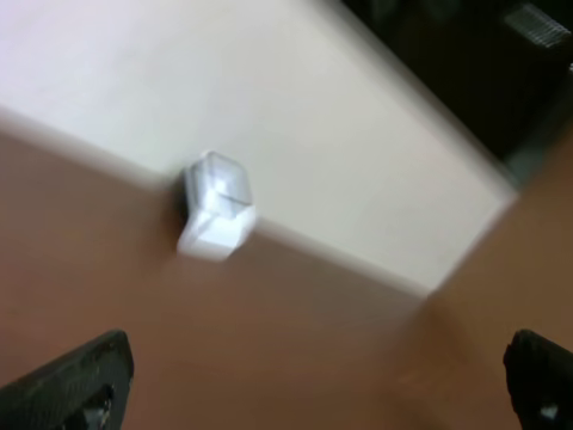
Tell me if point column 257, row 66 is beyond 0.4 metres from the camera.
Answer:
yep
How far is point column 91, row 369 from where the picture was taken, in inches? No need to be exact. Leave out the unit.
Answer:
3
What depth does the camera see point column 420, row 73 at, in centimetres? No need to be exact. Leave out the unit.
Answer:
69
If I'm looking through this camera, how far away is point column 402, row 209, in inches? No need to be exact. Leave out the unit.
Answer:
35
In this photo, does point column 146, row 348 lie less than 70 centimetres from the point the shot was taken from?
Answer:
yep
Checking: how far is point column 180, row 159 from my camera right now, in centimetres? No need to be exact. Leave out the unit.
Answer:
63
